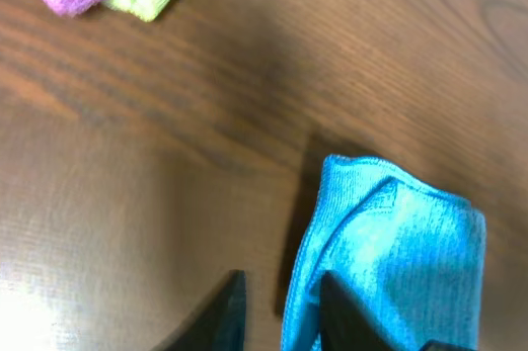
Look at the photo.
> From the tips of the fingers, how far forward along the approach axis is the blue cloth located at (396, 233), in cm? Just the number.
11.4
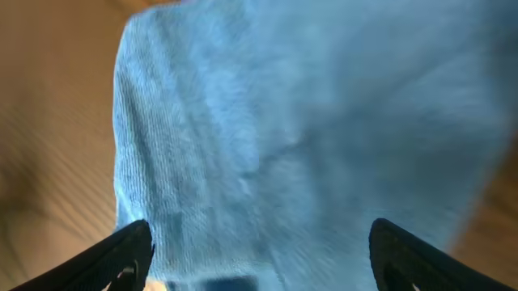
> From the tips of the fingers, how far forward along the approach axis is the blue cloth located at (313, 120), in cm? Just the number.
9.8
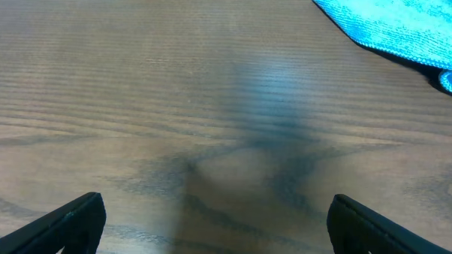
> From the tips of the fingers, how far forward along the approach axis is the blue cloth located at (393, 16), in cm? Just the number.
19.0
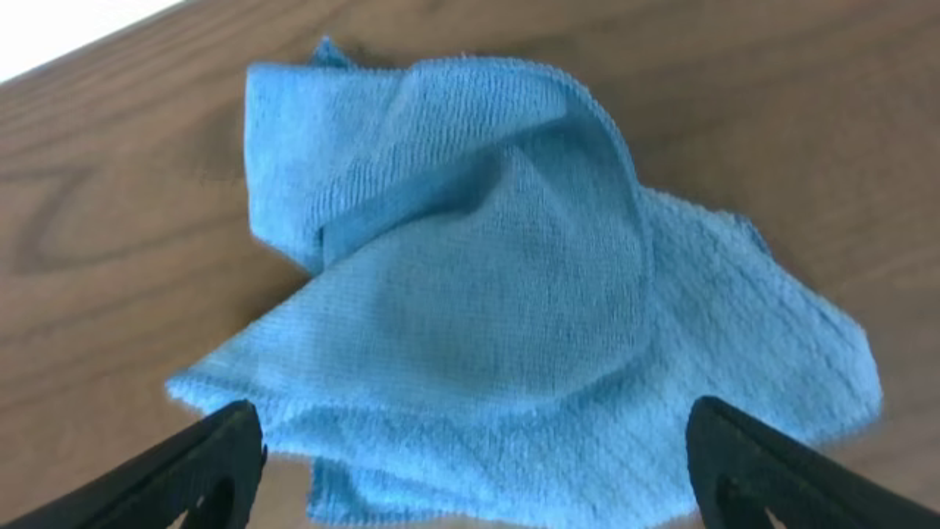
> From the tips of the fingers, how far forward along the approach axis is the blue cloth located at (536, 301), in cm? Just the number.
4.9
